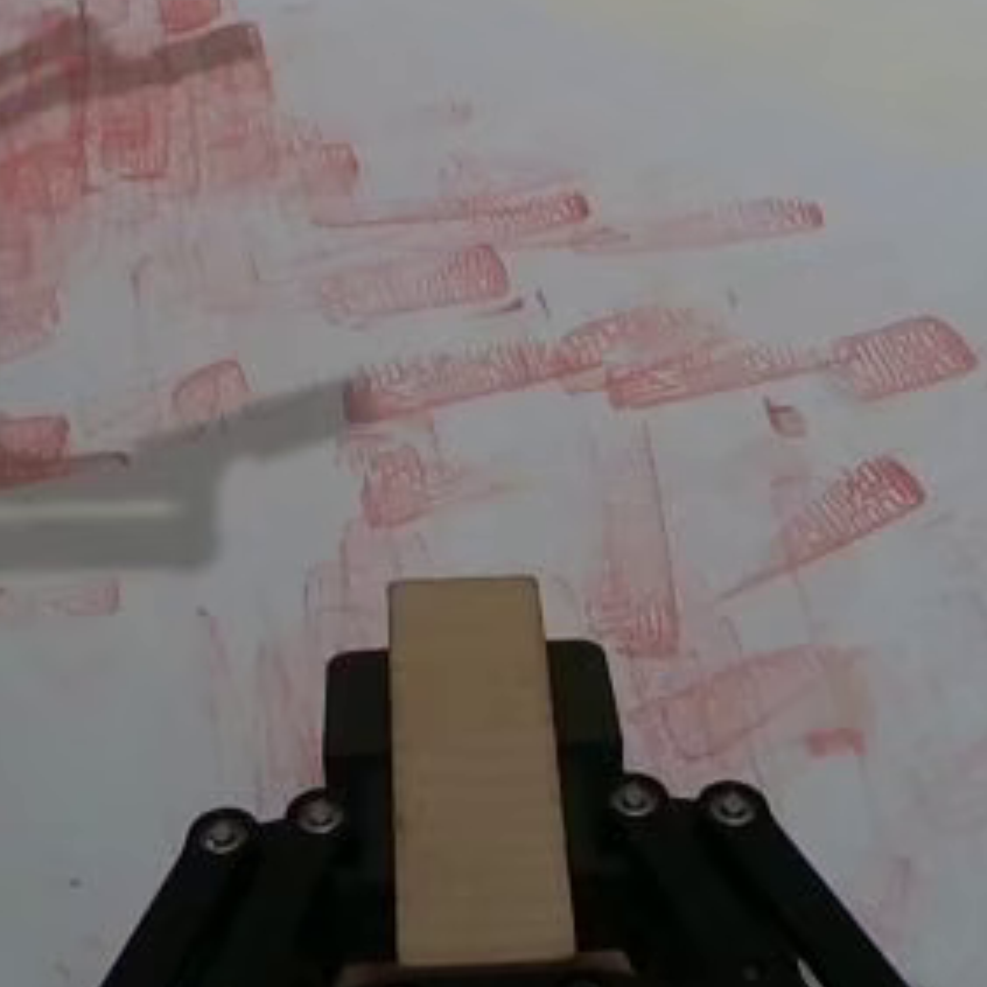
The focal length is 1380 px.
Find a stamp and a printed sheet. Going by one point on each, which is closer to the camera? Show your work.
Stamp: at (470, 803), depth ~ 14.1 cm
Printed sheet: at (540, 271), depth ~ 23.0 cm
Compare the depths: 14.1 < 23.0
Closer: stamp
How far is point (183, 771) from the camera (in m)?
0.185
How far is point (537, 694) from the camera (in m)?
0.149
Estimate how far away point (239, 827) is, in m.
0.142
